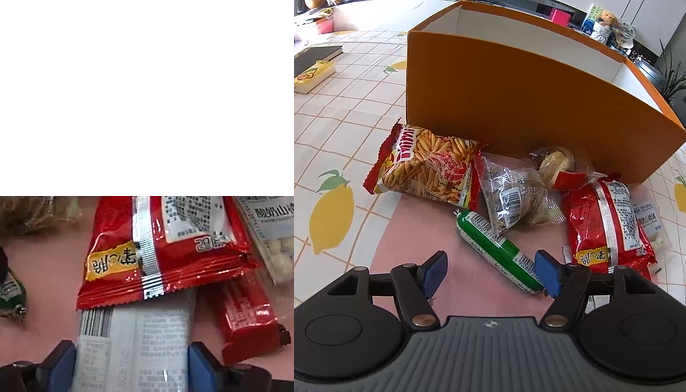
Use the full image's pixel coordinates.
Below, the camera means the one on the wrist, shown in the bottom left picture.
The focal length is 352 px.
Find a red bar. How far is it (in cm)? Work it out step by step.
Location: (246, 317)
Edge pixels: (217, 326), (273, 309)
Size in the image = sqrt((273 - 217)**2 + (326 - 309)**2) = 59 px
Physical size ~ 2.9 cm
Depth = focal length * physical size / size in the image = 352 * 2.9 / 59 = 17.3 cm
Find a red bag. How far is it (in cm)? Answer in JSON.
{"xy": [167, 233], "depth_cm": 16.6}
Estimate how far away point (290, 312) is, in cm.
18.0
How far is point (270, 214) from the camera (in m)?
0.198
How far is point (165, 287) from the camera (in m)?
0.162
